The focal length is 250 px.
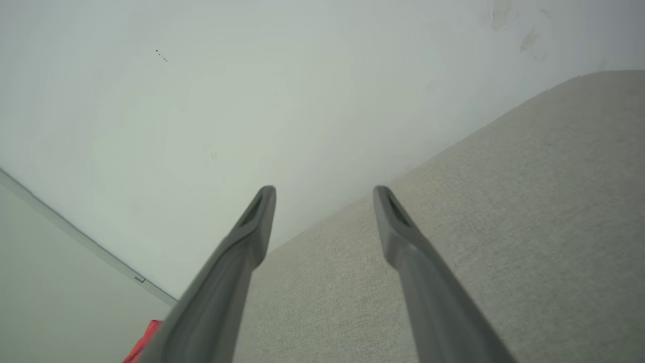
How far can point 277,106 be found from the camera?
0.597 metres

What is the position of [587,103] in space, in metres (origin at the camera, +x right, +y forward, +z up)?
(0.339, 0.294, 0.097)

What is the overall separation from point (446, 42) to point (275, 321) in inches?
24.11

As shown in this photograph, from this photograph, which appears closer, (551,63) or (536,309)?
(536,309)

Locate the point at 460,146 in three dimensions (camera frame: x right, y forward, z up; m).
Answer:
(0.232, 0.406, 0.054)

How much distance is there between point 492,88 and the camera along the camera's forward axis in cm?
53.9

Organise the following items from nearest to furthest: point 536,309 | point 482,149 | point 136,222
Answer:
point 536,309
point 482,149
point 136,222

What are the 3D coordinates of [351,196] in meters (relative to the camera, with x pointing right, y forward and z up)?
(0.084, 0.688, -0.047)

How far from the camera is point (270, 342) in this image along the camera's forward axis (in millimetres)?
319

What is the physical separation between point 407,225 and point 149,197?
880 millimetres

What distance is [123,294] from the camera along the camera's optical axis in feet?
2.805

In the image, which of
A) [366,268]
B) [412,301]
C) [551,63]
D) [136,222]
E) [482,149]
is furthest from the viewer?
[136,222]

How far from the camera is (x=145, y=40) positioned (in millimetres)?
554

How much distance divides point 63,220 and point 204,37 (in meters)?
0.856

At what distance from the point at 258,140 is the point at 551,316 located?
0.611 metres

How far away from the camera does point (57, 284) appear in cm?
72.2

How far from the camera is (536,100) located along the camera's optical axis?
1.244 ft

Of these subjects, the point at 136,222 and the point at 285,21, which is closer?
the point at 285,21

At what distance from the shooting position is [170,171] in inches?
27.77

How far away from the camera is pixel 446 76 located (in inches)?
21.13

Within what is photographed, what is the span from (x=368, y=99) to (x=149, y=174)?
65.9cm

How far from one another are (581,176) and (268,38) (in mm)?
569
